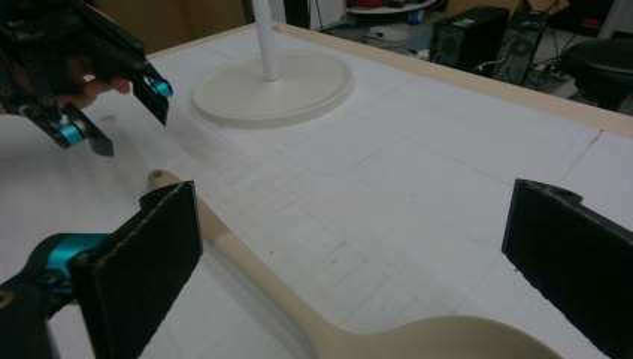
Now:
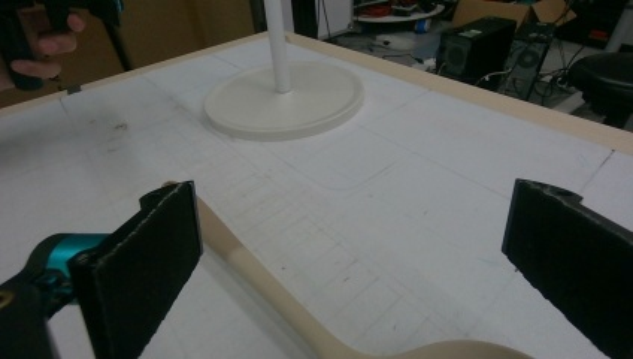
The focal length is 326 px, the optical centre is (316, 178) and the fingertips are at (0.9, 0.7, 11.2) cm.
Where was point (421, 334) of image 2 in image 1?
[409, 312]
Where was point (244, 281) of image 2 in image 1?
[231, 266]
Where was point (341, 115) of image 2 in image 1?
[330, 102]
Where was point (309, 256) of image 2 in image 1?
[297, 240]
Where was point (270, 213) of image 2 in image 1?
[259, 198]
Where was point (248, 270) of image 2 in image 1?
[236, 255]
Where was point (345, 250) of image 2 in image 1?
[333, 233]
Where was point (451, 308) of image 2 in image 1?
[439, 287]
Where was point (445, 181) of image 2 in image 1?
[434, 164]
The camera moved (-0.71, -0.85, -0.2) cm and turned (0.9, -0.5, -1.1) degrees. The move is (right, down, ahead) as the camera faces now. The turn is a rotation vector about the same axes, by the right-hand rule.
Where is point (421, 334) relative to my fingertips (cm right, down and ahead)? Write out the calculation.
In image 1: (409, 312)
Lens distortion: small
Without the rotation = (409, 312) rotated by (-0.9, 0.5, 1.1) degrees = (410, 320)
Shift in y = 320 − 334 = -14 px
Pixels from centre = 320 − 178 = 142 px
Depth = (focal length × move down − pixels from centre × move ahead) / shift = (326 × (-0.85) − 142 × (-0.2)) / (-14) = (-277.1 − (-28.4)) / (-14) = -248.7 / (-14) = 17.8 cm
Right of the camera = (x − centre x) × depth / focal length = (421 − 316) × 17.8 / 326 = 5.7 cm
Down from the camera = (y − centre y) × depth / focal length = (334 − 178) × 17.8 / 326 = 8.5 cm
From the fingertips = (right, down, depth) − fingertips = (5.7, 8.5, 17.8) − (0.9, 0.7, 11.2) = (4.8, 7.8, 6.6) cm
If I closed now, would that point be between the fingertips? no
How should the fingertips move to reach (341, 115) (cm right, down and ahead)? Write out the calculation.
In image 1: (330, 102)
Lens distortion: small
Without the rotation = (330, 102) rotated by (-0.9, 0.5, 1.1) degrees = (334, 108)
Shift in x = 334 − 341 = -7 px, too small to triangulate
Estimated depth ≈ 36.8 cm
Right of the camera = (x − centre x) × depth / focal length = (341 − 316) × 36.8 / 326 = 2.8 cm
Down from the camera = (y − centre y) × depth / focal length = (115 − 178) × 36.8 / 326 = -7.1 cm
From the fingertips = (right, down, depth) − fingertips = (2.8, -7.1, 36.8) − (0.9, 0.7, 11.2) = (1.9, -7.8, 25.6) cm
If I closed now, would that point be between the fingertips? no
